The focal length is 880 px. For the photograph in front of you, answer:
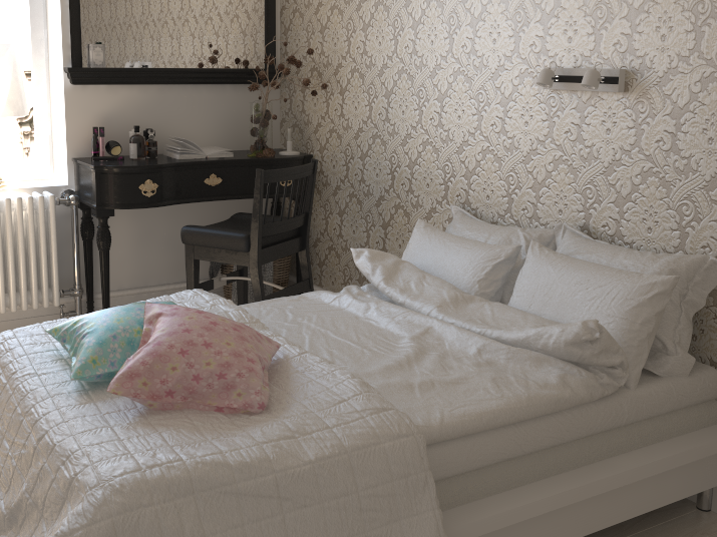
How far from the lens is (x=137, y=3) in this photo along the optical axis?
4.11 meters

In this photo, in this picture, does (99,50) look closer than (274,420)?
No

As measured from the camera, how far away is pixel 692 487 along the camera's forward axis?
2.51 metres

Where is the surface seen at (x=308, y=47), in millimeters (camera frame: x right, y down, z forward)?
(-234, -1033, 4080)

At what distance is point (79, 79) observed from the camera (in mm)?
4010

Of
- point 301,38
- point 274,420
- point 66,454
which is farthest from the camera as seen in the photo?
point 301,38

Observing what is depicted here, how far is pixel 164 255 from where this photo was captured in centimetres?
446

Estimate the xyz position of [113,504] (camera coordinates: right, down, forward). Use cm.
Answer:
(-45, 43, 162)

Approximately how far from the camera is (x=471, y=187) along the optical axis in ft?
11.2

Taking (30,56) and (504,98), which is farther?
(30,56)

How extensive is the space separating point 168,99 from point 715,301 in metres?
2.77

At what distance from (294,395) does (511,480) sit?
1.85 ft

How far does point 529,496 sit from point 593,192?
3.80ft

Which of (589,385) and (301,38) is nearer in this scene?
(589,385)

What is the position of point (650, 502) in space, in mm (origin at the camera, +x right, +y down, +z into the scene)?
(776, 621, 2415)

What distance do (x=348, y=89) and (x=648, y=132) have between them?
67.2 inches

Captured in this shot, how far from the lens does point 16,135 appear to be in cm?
418

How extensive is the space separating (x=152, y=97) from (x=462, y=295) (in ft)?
7.15

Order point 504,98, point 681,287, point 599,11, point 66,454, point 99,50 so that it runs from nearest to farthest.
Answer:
point 66,454 < point 681,287 < point 599,11 < point 504,98 < point 99,50

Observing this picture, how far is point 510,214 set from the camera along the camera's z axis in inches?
127

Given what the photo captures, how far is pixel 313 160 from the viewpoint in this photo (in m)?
3.85

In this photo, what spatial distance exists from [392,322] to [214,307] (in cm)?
54

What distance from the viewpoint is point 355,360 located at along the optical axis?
2.42m
